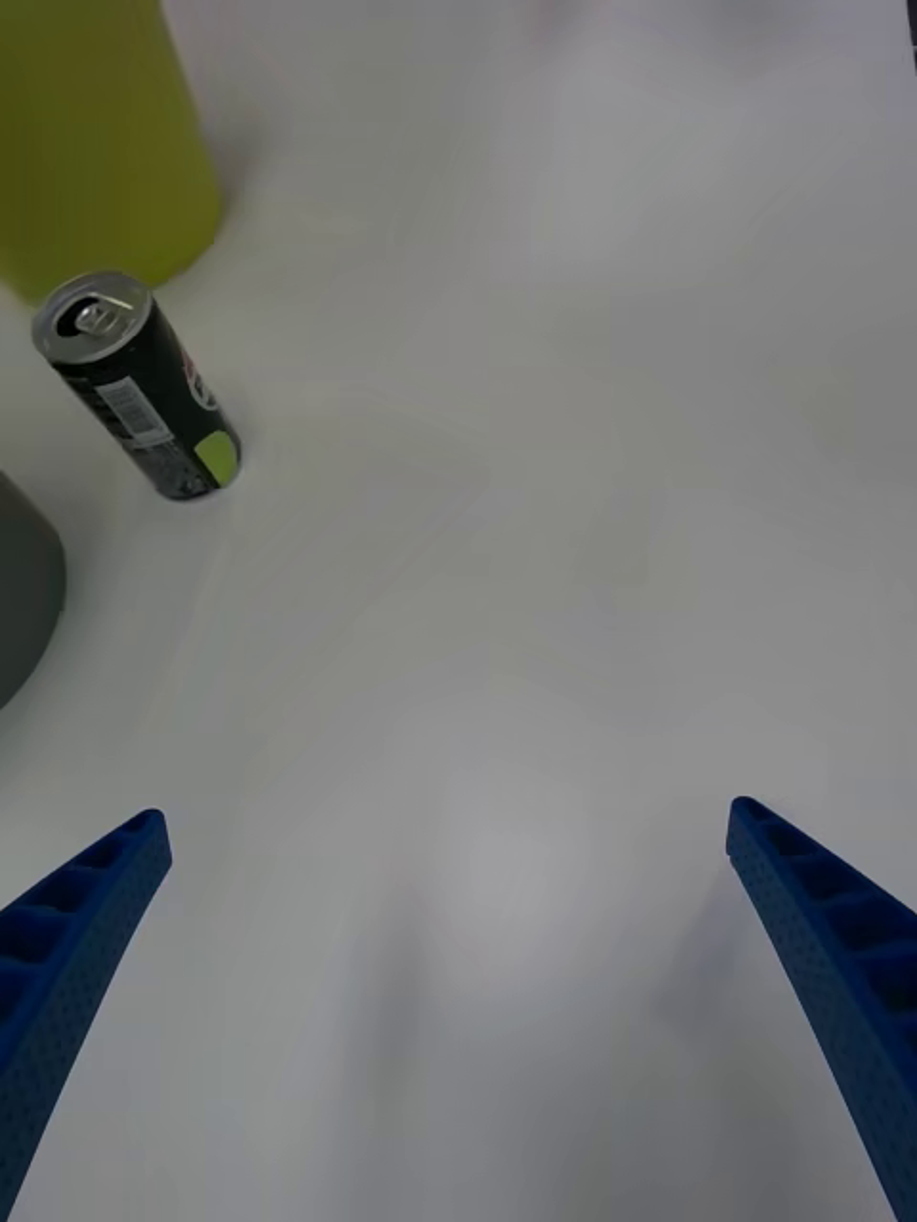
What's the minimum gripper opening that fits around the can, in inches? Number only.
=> 2
